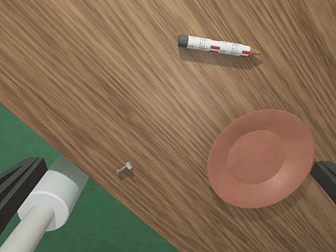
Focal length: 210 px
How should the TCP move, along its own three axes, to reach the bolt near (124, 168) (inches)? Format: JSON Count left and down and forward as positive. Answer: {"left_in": 3.3, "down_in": 7.8, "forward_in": 8.9}
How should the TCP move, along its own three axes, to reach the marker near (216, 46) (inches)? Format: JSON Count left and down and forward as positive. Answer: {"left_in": -2.7, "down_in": -0.2, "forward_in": 10.7}
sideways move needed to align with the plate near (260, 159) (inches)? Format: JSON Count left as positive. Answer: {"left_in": -6.8}
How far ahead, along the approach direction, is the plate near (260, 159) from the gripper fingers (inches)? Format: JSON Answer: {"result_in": 10.0}
